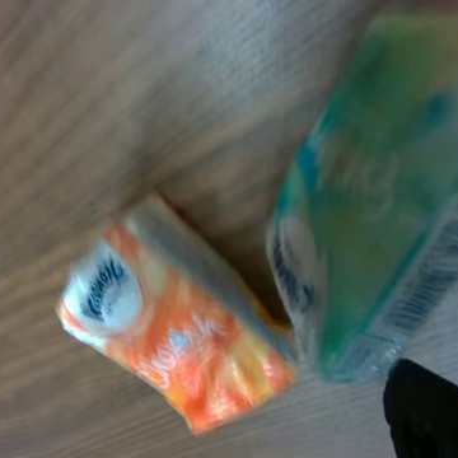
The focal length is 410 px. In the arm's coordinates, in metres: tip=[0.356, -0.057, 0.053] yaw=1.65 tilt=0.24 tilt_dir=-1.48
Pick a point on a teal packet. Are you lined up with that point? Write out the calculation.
Teal packet: at (383, 255)
Where the gripper would land: (217, 292)
Offset right in the image: about 0.040 m
Offset up in the image: about 0.026 m
Image right, in the arm's axes = (cos(yaw), sin(yaw)) = (cos(1.65), sin(1.65)) = (-0.079, 0.997)
Image up, in the arm's axes = (-sin(yaw), cos(yaw)) = (-0.997, -0.079)
Move = offset right * image right + offset up * image up = 0.040 * (-0.079, 0.997) + 0.026 * (-0.997, -0.079) = (-0.029, 0.038) m
Goal = tip + move = (0.356, -0.057) + (-0.029, 0.038) = (0.327, -0.019) m
Distance to move = sqrt((-0.029)^2 + 0.038^2) = 0.048 m
Lined up (within 0.02 m)? 0.048 >= 0.02, so no
